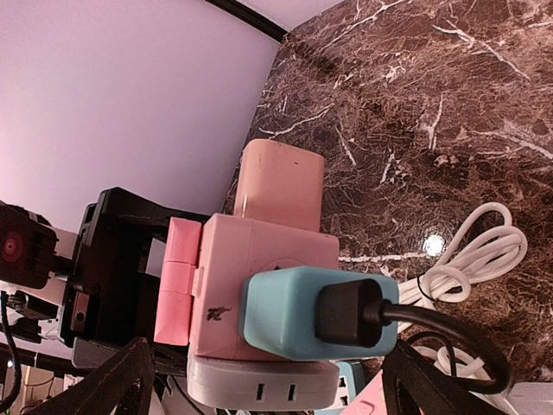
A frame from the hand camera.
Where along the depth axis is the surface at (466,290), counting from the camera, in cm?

18.1cm

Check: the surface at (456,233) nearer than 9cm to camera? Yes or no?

no

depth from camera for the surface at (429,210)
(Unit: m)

0.267m

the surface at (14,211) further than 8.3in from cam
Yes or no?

no

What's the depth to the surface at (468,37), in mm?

257mm

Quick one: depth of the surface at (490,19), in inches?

9.1in

